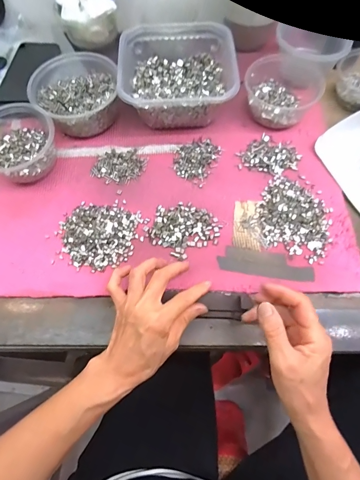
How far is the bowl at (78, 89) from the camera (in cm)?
48.2
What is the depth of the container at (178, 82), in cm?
48.4
